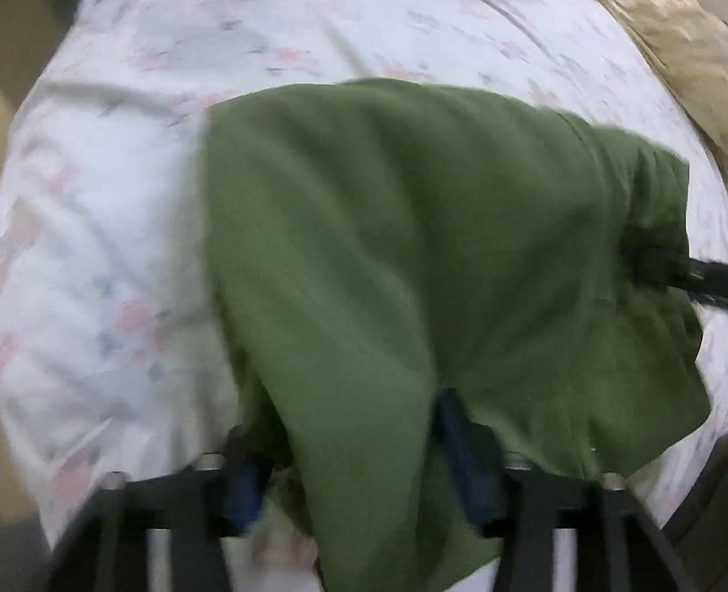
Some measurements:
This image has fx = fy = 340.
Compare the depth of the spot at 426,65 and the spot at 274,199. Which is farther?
The spot at 426,65
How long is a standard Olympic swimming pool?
A standard Olympic swimming pool is 50 metres long.
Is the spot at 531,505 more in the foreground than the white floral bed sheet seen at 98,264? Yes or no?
Yes
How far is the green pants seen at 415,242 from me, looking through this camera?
Around 4.9 in
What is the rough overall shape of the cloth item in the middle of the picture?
It is an uneven, roughly four-sided shape with soft folds.
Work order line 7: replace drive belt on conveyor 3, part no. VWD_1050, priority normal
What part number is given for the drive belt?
The part number is VWD_1050.
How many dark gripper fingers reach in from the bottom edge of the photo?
There are two dark gripper fingers at the bottom edge.
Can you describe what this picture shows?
A crumpled green piece of cloth lies on a white sheet with a faint floral print, with dark gripper parts blurred in the foreground.
